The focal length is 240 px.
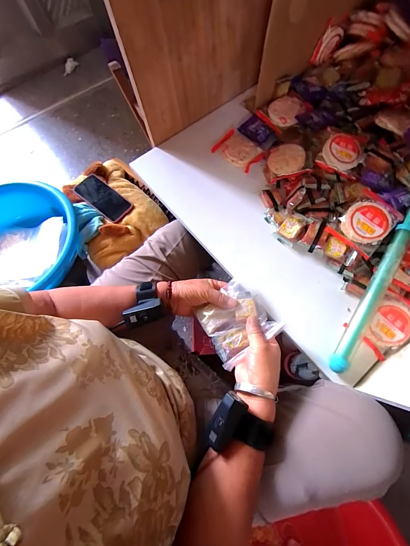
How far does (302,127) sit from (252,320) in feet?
1.61

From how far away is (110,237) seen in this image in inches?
23.31

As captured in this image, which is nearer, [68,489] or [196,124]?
[68,489]

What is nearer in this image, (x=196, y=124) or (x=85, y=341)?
(x=85, y=341)

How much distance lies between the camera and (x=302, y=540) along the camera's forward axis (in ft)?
2.27

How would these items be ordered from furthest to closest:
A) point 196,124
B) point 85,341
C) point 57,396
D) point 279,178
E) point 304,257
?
1. point 196,124
2. point 279,178
3. point 304,257
4. point 85,341
5. point 57,396

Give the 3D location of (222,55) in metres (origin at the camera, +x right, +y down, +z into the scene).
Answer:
(0.043, -0.517, 0.569)

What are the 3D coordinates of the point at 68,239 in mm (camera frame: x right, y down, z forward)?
(-330, -81, 580)

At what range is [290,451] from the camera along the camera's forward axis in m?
0.33

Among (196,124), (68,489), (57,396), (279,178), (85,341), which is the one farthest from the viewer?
(196,124)

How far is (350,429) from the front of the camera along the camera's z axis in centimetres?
31.9

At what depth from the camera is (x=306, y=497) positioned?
0.32 metres

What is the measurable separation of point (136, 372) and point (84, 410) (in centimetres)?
8.7

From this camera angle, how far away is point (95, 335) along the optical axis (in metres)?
0.31

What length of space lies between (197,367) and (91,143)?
1.22 metres

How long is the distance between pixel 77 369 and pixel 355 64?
874mm

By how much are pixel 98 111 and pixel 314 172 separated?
128.5cm

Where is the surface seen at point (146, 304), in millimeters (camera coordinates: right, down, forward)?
(-97, 52, 397)

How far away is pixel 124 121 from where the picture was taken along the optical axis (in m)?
1.20

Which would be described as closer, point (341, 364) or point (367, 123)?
point (341, 364)

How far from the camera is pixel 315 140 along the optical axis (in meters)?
0.56

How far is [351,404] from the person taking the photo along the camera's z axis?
1.138ft

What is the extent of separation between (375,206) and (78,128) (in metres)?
1.40
